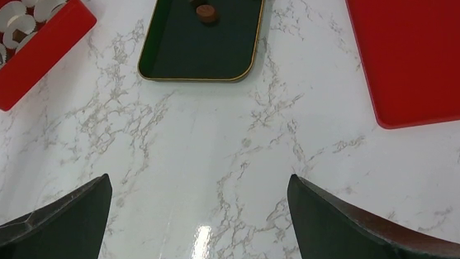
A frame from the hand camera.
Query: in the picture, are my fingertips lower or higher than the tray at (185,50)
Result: Lower
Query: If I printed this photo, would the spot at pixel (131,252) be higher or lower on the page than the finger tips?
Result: Lower
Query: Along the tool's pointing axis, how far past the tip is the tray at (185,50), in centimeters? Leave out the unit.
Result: 35.7
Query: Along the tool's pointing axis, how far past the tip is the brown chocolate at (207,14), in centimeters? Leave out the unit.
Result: 39.0
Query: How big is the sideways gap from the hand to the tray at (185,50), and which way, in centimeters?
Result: left 2.1
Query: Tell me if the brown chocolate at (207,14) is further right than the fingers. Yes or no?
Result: Yes
